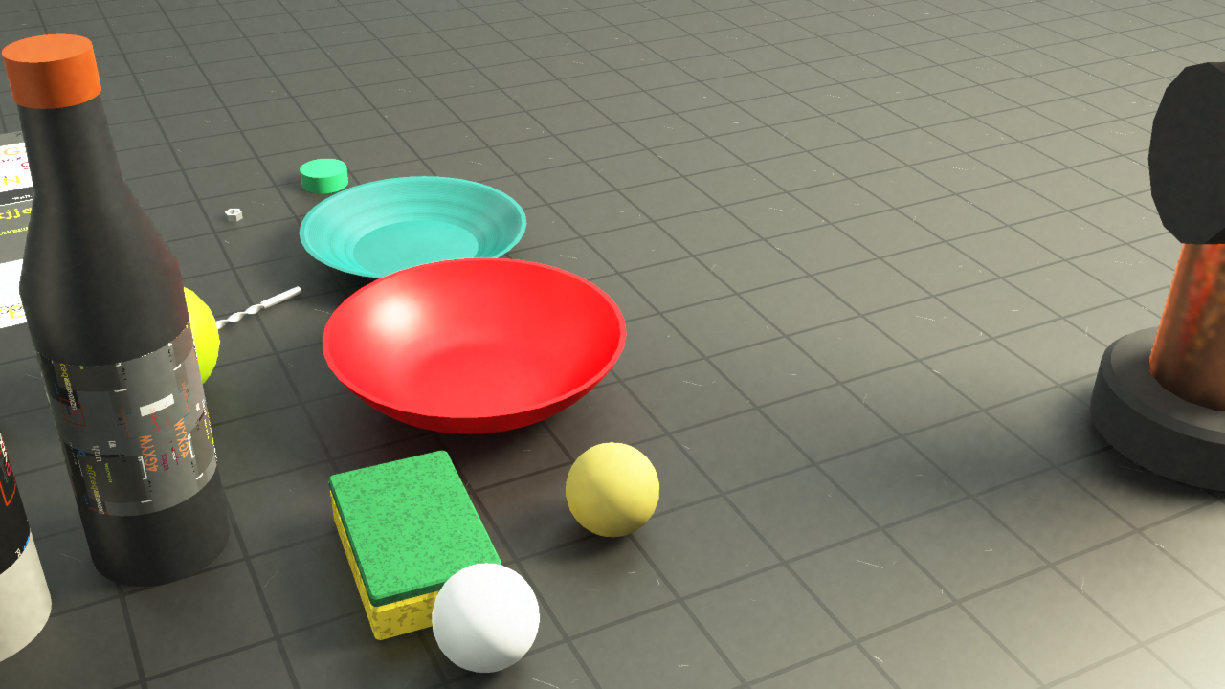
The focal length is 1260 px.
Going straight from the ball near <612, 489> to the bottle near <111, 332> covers 22 centimeters.
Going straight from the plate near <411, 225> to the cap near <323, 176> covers 9 centimeters.
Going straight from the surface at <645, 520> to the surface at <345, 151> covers 48 centimeters.
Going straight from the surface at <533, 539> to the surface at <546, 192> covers 37 centimeters.
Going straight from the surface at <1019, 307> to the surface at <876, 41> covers 48 centimeters.
